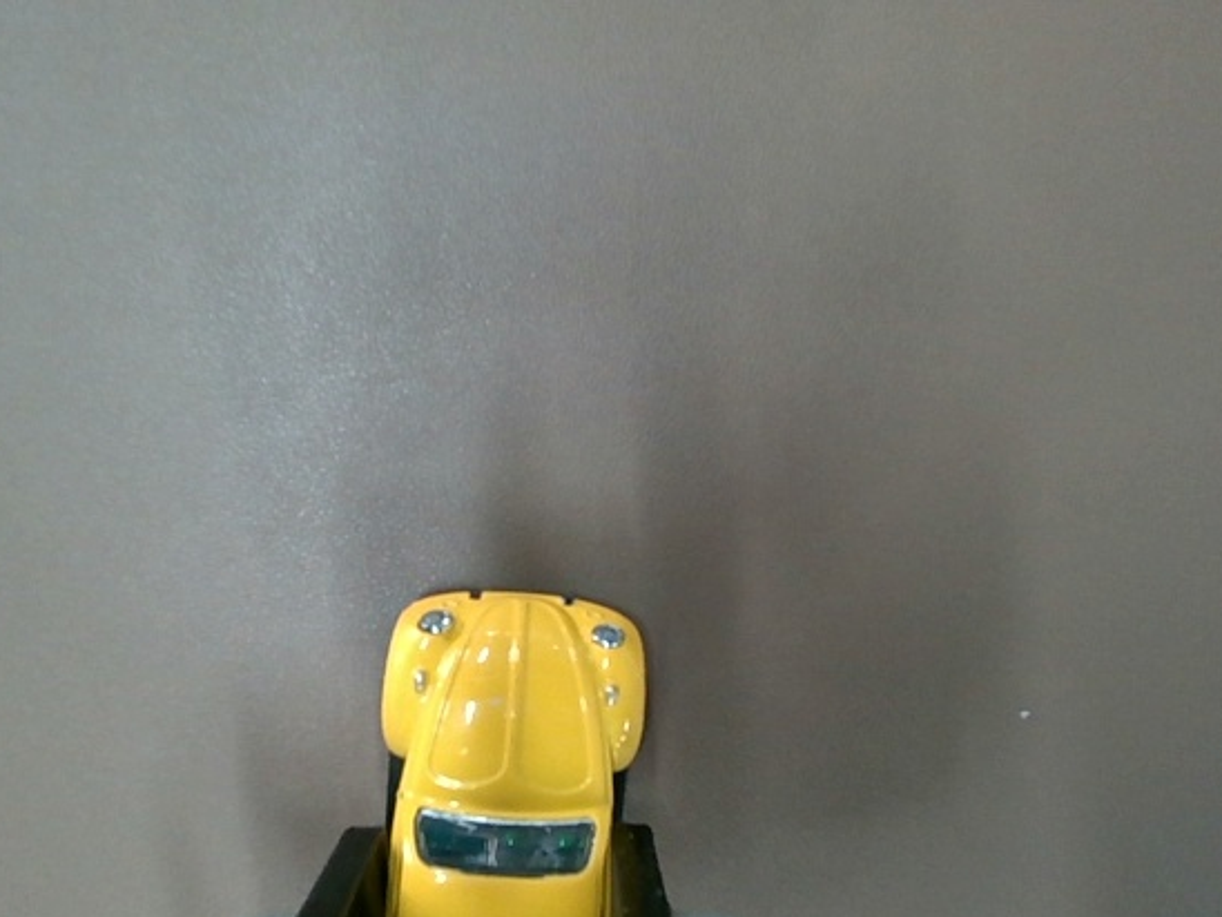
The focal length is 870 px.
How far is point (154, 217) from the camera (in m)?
0.155
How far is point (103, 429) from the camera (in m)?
0.159
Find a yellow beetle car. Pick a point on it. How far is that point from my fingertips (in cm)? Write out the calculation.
Where the fingertips would meet: at (494, 872), depth ≈ 16.4 cm
Yellow beetle car: at (513, 692), depth ≈ 14.2 cm
Forward = object depth - fingertip depth = 14.2 - 16.4 = -2.2 cm
Right of the fingertips ≈ 0.5 cm
Down from the fingertips ≈ -3.8 cm
Straight-line distance = √(forward² + right² + down²) = √((-2.2)² + 0.5² + (-3.8)²) = 4.4 cm
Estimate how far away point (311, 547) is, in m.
0.162
